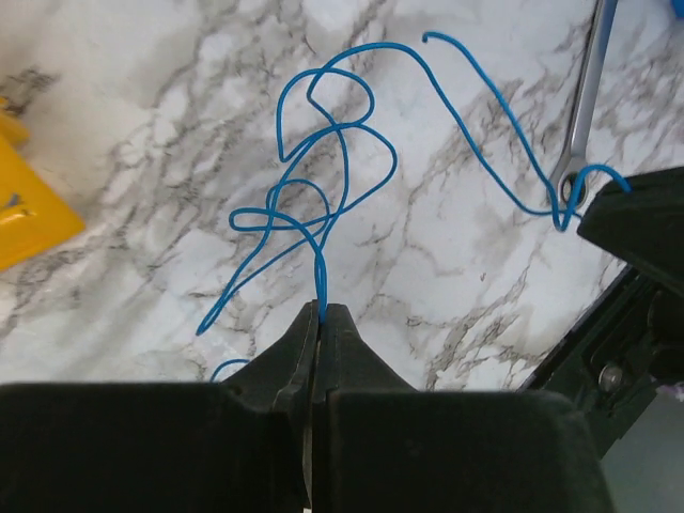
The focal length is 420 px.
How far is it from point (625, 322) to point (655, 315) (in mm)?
28

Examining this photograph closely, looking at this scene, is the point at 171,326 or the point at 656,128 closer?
the point at 171,326

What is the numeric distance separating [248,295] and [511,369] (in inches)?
9.19

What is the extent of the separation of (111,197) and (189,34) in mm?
100

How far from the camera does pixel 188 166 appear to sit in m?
0.240

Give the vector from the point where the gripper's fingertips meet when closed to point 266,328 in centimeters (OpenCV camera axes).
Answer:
(-4.4, 2.5, 12.1)

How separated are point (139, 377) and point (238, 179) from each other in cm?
13.1

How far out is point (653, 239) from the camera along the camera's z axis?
115mm

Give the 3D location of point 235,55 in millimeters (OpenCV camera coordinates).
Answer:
(-64, -120, 242)

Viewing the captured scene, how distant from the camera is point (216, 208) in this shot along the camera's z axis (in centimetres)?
24.9

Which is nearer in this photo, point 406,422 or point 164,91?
point 406,422

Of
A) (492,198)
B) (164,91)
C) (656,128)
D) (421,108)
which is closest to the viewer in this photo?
(164,91)

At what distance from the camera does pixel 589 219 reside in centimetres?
12.3

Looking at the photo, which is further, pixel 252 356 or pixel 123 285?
pixel 252 356

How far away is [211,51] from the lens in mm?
237

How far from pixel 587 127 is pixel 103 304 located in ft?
1.246

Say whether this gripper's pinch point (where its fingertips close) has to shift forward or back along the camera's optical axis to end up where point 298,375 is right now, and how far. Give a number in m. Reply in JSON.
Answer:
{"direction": "back", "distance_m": 0.066}

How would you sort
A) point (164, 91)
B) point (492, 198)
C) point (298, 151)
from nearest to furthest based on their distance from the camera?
point (164, 91), point (298, 151), point (492, 198)

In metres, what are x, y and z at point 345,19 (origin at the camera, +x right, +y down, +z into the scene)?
(0.000, -0.154, 0.264)

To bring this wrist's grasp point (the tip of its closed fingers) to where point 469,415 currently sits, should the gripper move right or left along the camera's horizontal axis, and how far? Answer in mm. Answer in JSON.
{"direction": "right", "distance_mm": 16}

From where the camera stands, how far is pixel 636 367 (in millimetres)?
406

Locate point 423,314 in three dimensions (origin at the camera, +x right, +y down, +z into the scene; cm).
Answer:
(5.9, 4.0, 31.5)

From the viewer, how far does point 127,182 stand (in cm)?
23.0

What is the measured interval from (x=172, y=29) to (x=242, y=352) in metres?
0.192

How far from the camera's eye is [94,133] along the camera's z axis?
0.724 ft

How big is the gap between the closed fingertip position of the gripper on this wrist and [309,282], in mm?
129

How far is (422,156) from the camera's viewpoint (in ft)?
0.975
